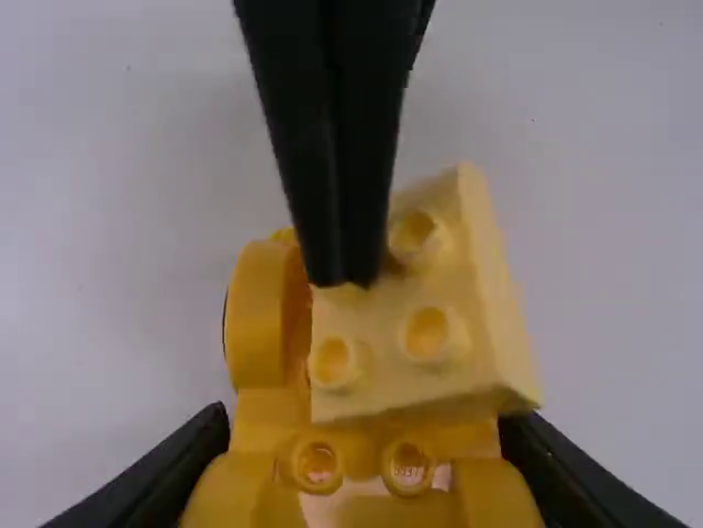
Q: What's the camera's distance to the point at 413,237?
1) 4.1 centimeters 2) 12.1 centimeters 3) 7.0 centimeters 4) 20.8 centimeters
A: 3) 7.0 centimeters
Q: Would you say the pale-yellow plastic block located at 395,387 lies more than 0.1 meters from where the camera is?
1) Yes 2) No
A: 2) No
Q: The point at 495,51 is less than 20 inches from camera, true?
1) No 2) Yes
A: 2) Yes
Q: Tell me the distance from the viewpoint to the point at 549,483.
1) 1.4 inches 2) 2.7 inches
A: 2) 2.7 inches
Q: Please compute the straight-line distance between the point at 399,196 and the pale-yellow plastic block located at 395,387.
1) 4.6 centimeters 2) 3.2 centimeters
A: 2) 3.2 centimeters
